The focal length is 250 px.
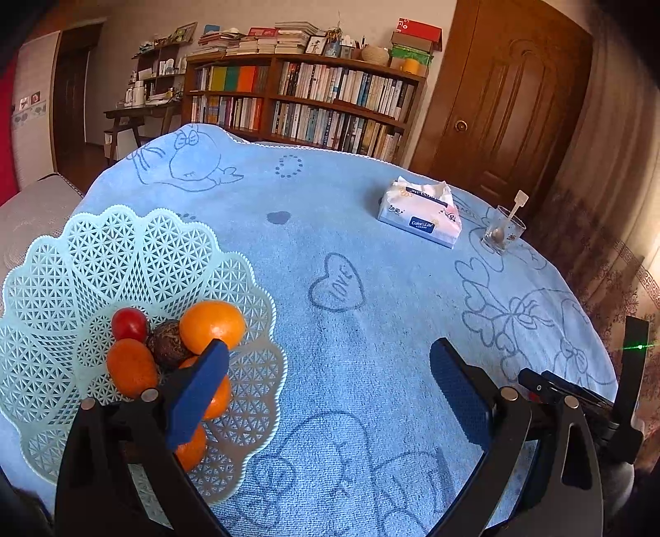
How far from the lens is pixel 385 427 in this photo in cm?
15.7

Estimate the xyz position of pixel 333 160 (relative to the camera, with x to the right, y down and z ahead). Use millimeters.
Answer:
(12, -216, 465)

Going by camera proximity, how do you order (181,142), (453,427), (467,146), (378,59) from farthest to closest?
(467,146) > (378,59) > (181,142) > (453,427)

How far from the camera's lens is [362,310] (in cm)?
23.8

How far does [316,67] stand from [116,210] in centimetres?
138.9

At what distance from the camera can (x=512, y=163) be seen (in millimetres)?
1053

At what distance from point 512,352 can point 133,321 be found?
1.219ft

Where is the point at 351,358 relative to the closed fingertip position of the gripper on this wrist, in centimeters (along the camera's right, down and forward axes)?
(2.0, 3.6, 6.5)

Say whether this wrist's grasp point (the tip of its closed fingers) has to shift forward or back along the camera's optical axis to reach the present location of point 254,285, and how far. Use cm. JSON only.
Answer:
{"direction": "forward", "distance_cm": 3.8}

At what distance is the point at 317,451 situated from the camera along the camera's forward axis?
0.13 metres

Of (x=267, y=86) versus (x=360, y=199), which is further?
(x=267, y=86)

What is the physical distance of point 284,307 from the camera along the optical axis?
22.0cm

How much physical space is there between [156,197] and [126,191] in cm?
4.5

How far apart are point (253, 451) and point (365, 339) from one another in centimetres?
13.4

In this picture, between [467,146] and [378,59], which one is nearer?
[378,59]

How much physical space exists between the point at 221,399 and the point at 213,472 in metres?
0.04

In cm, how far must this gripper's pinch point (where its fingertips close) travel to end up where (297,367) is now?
6.6

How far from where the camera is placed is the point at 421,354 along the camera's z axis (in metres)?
0.21

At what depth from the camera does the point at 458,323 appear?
0.824 feet

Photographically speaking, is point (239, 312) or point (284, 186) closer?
point (239, 312)

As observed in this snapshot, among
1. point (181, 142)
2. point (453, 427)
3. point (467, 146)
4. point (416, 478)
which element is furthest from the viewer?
point (467, 146)

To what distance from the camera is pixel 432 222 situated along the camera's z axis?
0.34 meters

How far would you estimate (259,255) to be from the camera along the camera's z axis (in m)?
0.26

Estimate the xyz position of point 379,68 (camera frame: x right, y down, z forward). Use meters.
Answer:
(0.246, -0.955, 0.900)

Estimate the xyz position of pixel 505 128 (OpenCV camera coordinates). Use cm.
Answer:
(97.6, -77.9, 96.8)

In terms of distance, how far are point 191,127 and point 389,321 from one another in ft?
1.26

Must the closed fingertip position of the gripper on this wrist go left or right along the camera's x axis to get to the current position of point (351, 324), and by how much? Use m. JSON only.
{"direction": "right", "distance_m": 0.021}
